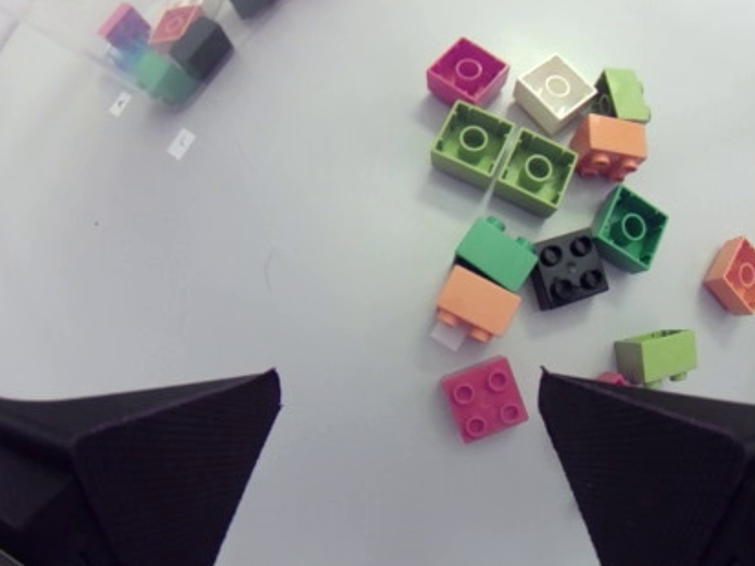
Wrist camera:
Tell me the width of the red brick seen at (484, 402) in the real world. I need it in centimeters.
3.1 centimeters
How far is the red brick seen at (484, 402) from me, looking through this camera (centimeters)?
17.7 centimeters
